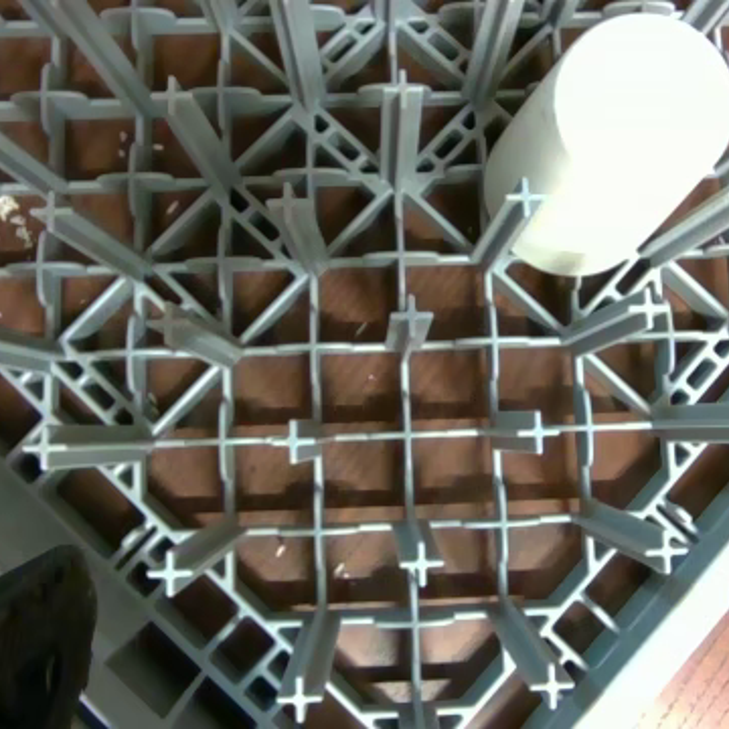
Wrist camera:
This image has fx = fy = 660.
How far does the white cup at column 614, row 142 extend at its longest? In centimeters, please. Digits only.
10.0

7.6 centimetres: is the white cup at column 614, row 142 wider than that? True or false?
False.

